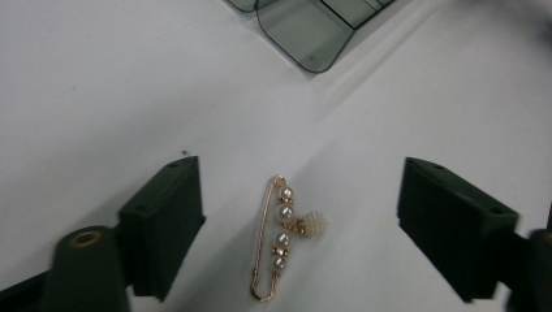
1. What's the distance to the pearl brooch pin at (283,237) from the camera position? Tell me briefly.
13.2 centimeters from the camera.
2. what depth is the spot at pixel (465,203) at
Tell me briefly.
It's roughly 6.8 centimeters from the lens.
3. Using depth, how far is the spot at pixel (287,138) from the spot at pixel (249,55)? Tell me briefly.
Best guess: 6.0 centimeters.
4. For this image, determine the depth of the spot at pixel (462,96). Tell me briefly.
I'd estimate 22.6 centimeters.
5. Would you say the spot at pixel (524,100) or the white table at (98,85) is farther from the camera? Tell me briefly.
The spot at pixel (524,100).
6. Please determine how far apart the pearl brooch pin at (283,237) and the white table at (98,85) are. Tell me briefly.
My estimate is 11.8 centimeters.
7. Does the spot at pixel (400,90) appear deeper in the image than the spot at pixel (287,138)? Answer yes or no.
Yes
